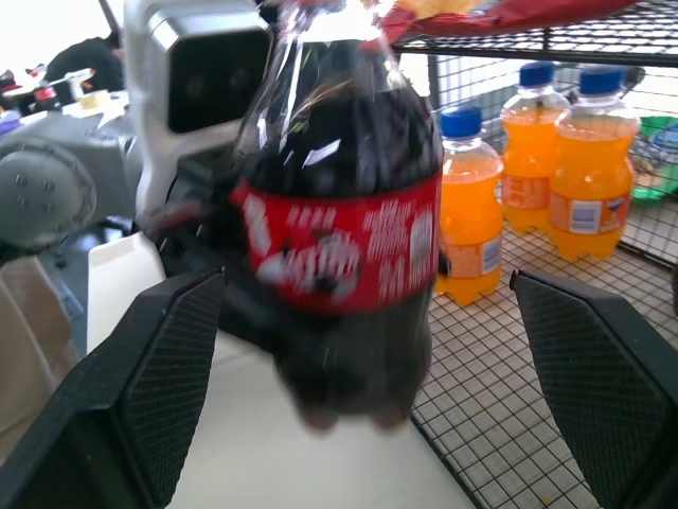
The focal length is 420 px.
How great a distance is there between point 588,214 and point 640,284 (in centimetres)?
7.1

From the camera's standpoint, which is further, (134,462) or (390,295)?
(390,295)

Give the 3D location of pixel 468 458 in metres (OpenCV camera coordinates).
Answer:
(0.082, 0.125, 0.253)

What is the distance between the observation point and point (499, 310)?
1.158ft

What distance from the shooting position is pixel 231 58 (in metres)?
0.145

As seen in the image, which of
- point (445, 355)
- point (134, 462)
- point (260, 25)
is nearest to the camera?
point (134, 462)

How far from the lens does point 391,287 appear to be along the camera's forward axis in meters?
0.114

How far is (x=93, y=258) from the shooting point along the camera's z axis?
0.603 metres

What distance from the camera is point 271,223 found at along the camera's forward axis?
11.0 centimetres

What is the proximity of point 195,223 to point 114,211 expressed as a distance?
0.096 meters

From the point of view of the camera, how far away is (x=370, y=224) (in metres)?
0.103

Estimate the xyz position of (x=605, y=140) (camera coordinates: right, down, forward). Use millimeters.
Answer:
(208, -87, 320)

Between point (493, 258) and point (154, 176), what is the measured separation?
0.264 m

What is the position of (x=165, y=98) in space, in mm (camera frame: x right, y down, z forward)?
(-58, -53, 143)

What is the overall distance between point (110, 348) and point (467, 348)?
0.301 meters

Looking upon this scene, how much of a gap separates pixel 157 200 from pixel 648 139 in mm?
584

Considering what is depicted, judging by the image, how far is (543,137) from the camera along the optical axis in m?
0.372

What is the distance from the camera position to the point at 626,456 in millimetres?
63

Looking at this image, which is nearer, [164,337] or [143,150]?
[164,337]

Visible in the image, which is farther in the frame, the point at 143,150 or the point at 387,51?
the point at 143,150

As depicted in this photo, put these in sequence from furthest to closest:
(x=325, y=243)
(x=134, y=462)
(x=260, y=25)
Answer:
(x=260, y=25) > (x=325, y=243) > (x=134, y=462)

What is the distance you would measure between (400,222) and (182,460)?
0.070 metres

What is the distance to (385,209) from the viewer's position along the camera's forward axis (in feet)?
0.336
